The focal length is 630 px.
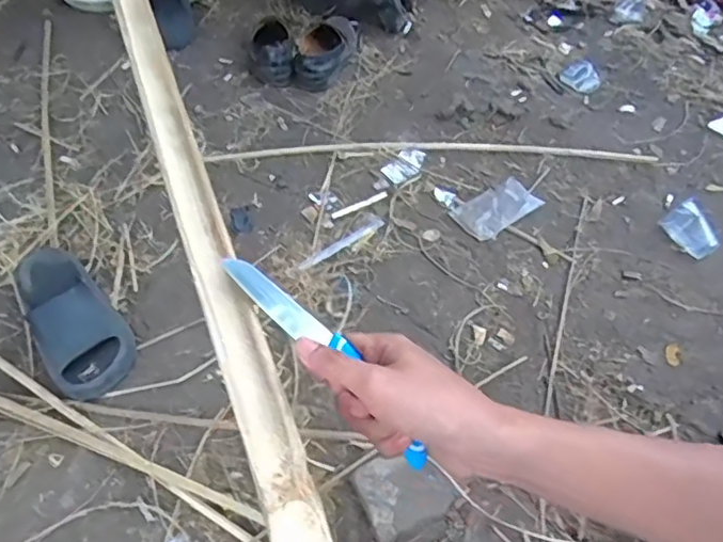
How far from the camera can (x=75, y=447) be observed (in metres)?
0.878

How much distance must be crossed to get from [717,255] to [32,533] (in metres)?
1.117

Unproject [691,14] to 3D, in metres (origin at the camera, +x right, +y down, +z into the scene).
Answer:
(0.868, -0.675, 1.660)

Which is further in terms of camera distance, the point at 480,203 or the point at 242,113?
the point at 242,113

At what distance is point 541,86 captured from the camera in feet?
4.448

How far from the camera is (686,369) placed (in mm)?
958

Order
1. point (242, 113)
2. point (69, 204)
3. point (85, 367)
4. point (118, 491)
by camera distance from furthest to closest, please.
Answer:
point (242, 113)
point (69, 204)
point (85, 367)
point (118, 491)

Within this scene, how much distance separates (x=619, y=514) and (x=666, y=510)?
0.079 feet

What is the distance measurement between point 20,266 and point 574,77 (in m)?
1.163

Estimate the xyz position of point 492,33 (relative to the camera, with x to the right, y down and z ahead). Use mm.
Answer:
(313, -565, 1505)

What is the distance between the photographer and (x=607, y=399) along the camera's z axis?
0.917m

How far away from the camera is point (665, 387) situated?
937 mm

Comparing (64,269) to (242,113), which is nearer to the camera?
(64,269)

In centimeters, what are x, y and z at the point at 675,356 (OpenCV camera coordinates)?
(48.2, 13.2, 96.8)

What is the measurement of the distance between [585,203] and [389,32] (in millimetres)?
649

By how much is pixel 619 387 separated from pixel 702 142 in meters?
0.627

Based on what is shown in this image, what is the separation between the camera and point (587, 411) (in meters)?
0.911

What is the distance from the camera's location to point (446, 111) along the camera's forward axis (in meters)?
1.280

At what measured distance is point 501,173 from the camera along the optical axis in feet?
3.982

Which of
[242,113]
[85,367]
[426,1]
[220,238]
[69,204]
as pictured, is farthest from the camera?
[426,1]

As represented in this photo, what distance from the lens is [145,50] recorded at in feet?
1.751

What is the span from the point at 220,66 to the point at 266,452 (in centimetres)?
117.5

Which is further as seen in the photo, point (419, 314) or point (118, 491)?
point (419, 314)
